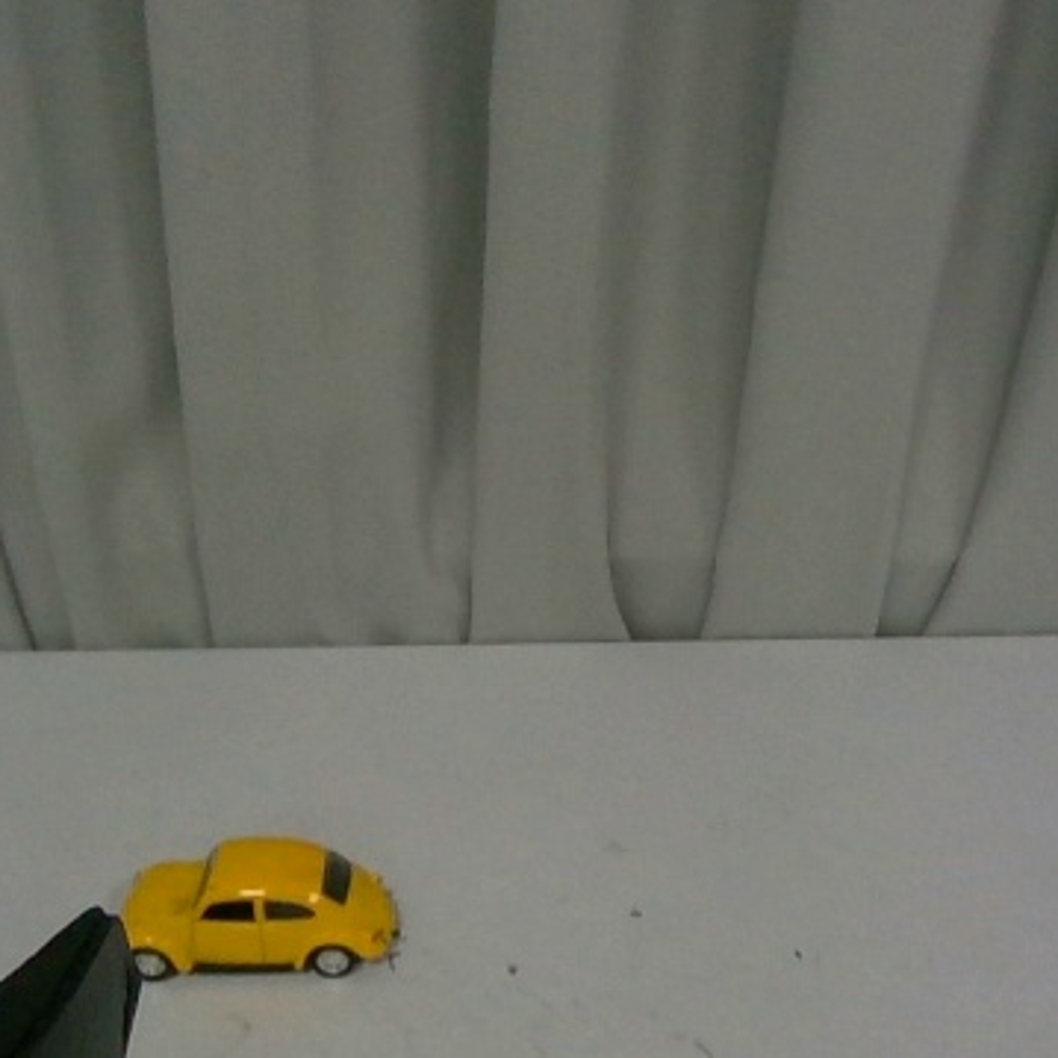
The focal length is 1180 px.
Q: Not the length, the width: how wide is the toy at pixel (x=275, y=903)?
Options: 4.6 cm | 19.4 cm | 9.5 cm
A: 4.6 cm
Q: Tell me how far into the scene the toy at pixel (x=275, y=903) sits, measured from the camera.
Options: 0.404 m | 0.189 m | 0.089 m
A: 0.404 m
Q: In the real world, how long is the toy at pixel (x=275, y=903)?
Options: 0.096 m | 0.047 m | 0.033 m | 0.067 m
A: 0.096 m
